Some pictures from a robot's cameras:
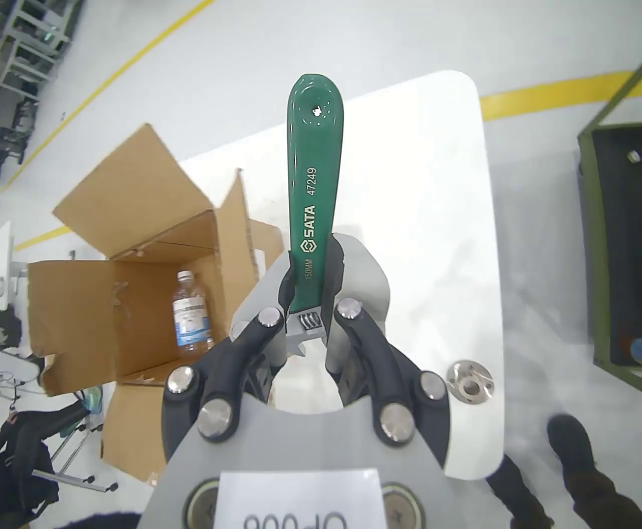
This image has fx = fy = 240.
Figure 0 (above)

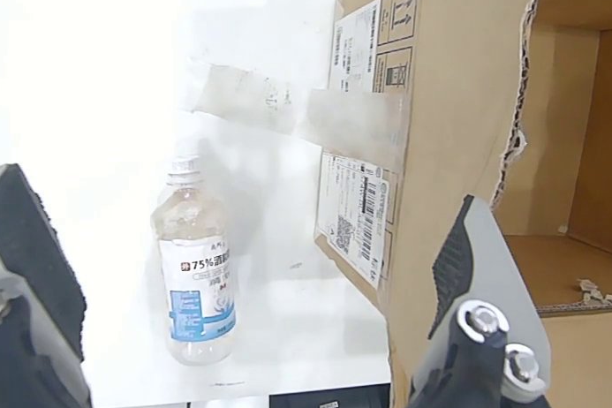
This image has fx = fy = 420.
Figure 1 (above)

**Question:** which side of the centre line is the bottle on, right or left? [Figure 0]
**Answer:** left

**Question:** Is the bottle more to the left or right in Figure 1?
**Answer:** left

